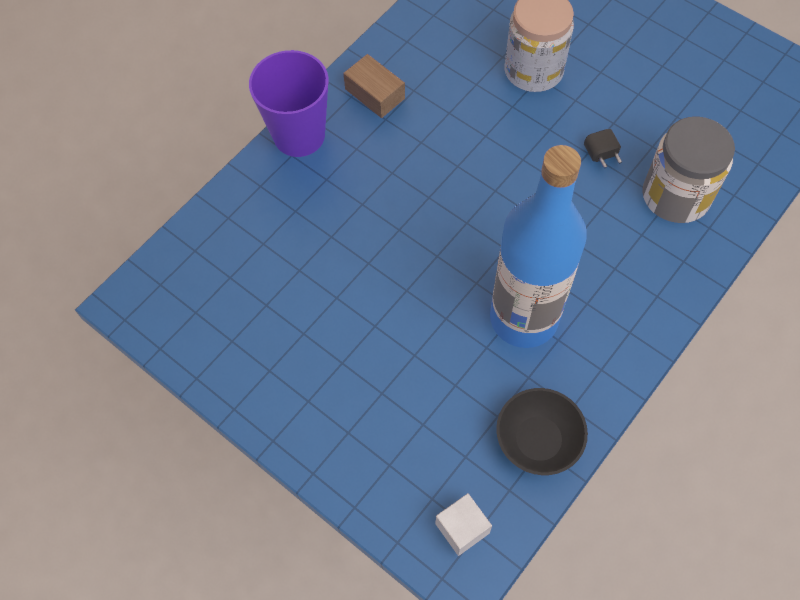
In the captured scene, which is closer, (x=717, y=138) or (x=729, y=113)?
(x=717, y=138)

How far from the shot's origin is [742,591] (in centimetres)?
160.8

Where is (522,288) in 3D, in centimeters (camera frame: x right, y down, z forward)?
(11.7, -1.1, 88.4)

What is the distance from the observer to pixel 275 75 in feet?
3.538

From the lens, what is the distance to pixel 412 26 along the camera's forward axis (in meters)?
1.202

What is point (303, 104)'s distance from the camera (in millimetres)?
1124

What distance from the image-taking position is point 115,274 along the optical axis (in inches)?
41.48

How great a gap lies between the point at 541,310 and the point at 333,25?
1444 mm

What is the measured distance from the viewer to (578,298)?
102.9 centimetres

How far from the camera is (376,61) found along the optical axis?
3.729 ft

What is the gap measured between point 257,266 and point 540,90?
1.345 ft

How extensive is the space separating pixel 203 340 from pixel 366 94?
357 mm

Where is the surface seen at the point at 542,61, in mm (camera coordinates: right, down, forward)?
(168, -281, 1095)

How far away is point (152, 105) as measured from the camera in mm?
2083

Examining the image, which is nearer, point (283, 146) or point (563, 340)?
point (563, 340)

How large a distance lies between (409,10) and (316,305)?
0.438 meters

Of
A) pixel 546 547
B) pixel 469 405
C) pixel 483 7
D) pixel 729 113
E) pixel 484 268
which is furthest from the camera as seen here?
pixel 546 547
